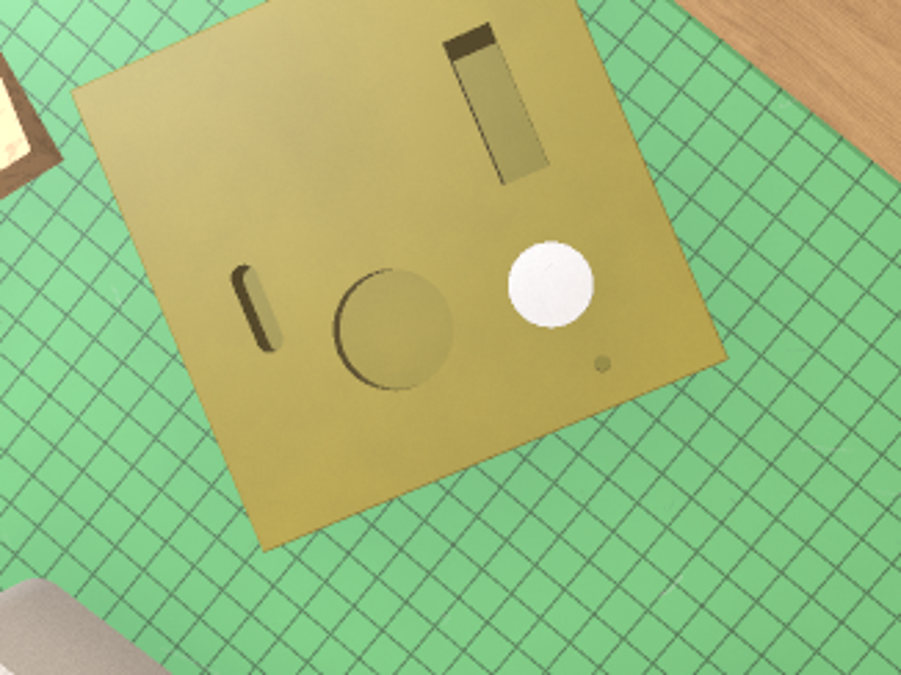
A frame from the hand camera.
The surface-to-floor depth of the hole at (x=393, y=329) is 8 millimetres.
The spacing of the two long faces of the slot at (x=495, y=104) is 13 millimetres.
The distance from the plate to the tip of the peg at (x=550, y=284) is 56 millimetres.
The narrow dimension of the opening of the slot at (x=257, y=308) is 7 millimetres.
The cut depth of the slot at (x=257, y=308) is 11 millimetres.
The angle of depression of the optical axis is 83°.
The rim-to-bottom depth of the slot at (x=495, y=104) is 24 millimetres.
